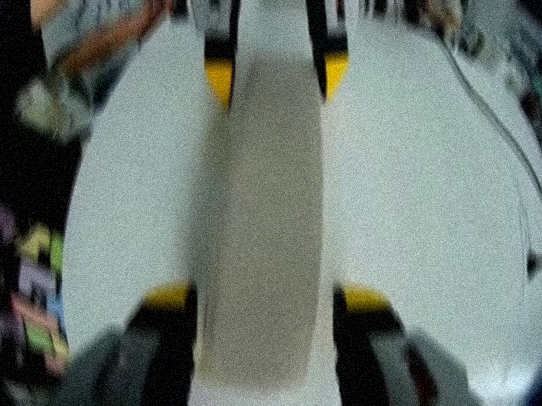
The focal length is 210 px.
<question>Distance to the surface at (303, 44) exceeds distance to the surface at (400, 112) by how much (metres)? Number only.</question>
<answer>0.029</answer>
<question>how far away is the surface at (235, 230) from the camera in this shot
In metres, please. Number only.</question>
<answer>0.102</answer>
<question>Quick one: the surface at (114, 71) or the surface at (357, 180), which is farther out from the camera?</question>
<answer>surface at (114, 71)</answer>
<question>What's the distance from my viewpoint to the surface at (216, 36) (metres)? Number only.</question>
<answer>0.102</answer>
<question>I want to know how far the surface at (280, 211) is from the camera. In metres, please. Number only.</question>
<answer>0.106</answer>
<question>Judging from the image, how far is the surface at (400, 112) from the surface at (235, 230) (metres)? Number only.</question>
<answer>0.194</answer>
